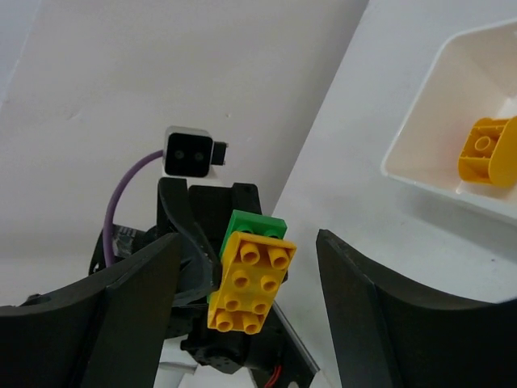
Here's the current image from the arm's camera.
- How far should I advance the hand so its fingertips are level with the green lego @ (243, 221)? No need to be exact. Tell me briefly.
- Around 2 centimetres forward.
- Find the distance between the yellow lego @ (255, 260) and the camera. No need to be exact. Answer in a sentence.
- Its depth is about 16 centimetres.
